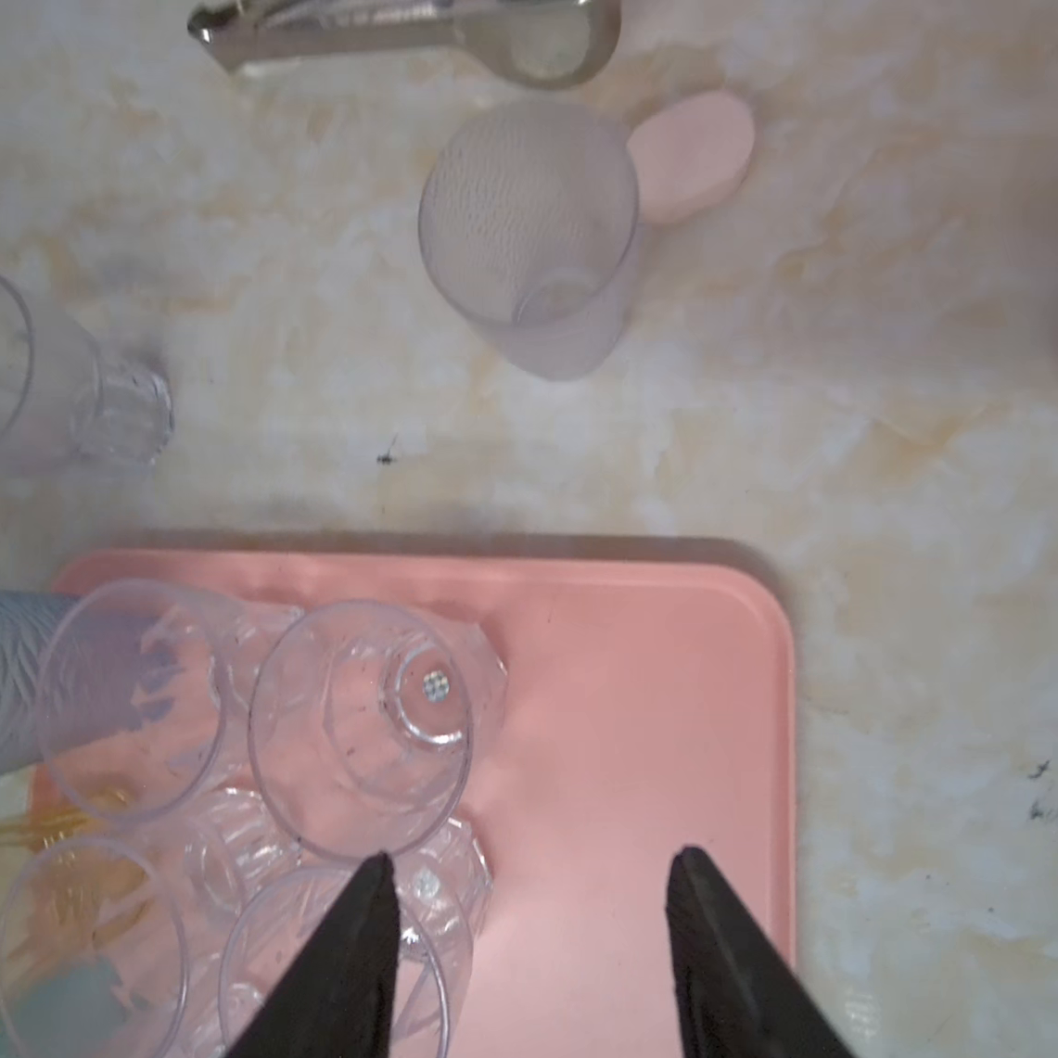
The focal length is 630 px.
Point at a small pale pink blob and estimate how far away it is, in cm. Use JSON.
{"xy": [694, 141], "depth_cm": 27.7}
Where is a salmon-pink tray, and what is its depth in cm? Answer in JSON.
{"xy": [639, 758], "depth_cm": 28.1}
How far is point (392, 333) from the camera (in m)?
0.326
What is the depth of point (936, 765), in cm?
26.0
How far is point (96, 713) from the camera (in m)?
0.283
